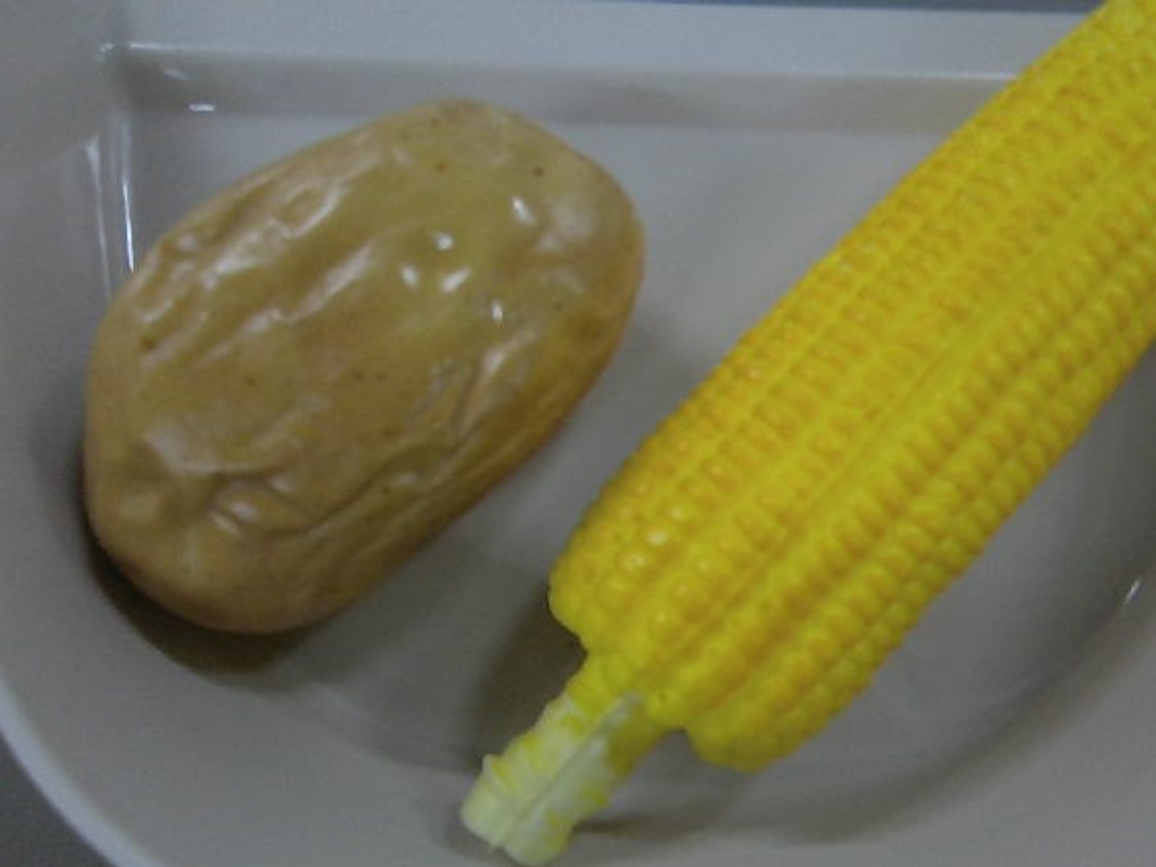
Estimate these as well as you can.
To shift the view from the potato toward the corn, should the camera pan left or right?
Right

Which side of the potato, right or left from the camera's view, can a gripper come in from sideways with no risk of bumping the corn?
Left

